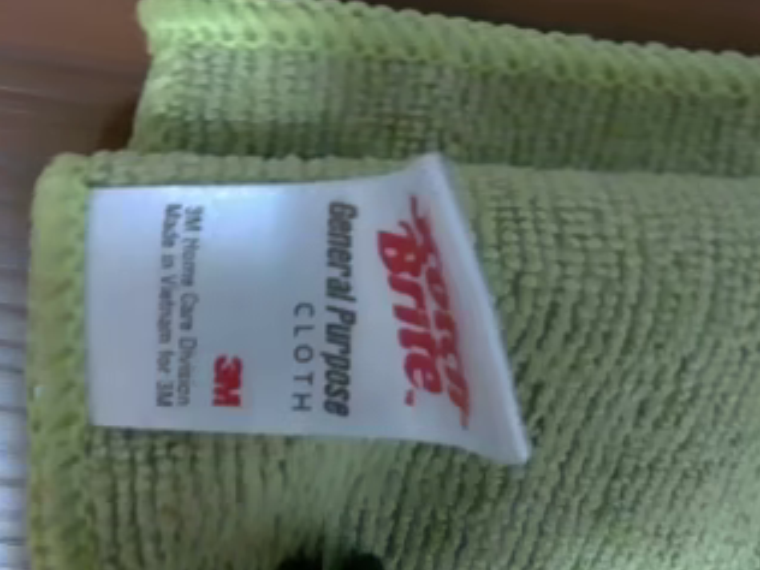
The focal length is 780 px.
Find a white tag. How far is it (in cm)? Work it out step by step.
Location: (292, 318)
Edge pixels: (87, 310), (491, 310)
Apparent size = 491 − 87 = 404 px
Actual size ≈ 4.2 cm
Distance = focal length × actual size / apparent size = 780 × 4.2 / 404 = 8.1 cm
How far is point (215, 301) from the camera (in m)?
0.080
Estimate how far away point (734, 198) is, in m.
0.087
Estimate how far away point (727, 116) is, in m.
0.090
